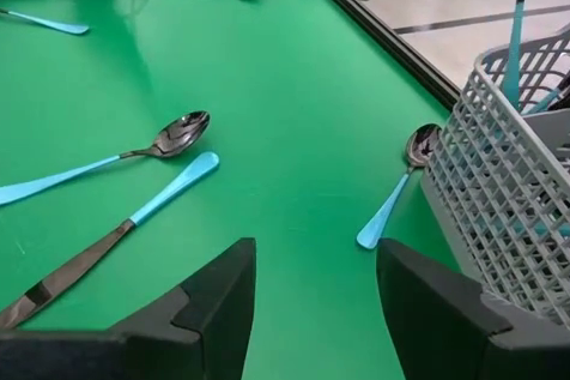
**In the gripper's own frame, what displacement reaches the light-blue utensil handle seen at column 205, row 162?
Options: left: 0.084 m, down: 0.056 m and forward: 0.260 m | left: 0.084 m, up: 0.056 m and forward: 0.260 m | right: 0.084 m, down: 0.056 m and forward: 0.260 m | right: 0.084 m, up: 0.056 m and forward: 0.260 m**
left: 0.084 m, down: 0.056 m and forward: 0.260 m

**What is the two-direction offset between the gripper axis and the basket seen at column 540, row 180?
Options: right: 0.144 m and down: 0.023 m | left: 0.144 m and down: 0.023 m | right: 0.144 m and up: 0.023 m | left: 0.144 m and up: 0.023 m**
right: 0.144 m and down: 0.023 m

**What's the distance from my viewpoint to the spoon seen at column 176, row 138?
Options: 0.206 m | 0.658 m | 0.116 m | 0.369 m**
0.369 m

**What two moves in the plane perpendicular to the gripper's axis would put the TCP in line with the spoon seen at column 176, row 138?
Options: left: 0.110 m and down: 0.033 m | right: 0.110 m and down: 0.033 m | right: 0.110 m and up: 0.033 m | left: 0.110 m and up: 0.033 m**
left: 0.110 m and down: 0.033 m

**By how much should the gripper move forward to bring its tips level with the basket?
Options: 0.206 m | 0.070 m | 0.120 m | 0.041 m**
0.120 m

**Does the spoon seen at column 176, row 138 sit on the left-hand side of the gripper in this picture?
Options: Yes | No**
Yes

